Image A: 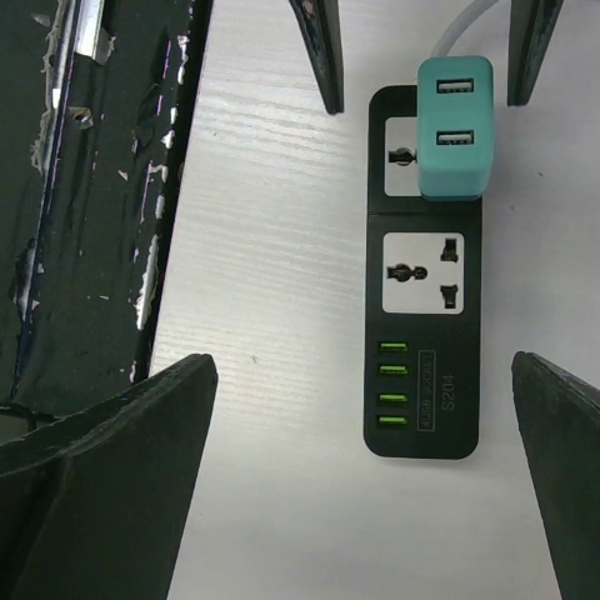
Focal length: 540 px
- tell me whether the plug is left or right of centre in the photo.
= right
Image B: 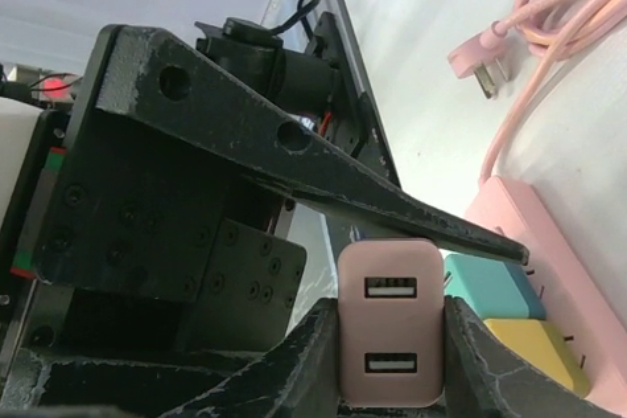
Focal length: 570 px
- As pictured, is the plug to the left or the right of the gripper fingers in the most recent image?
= right
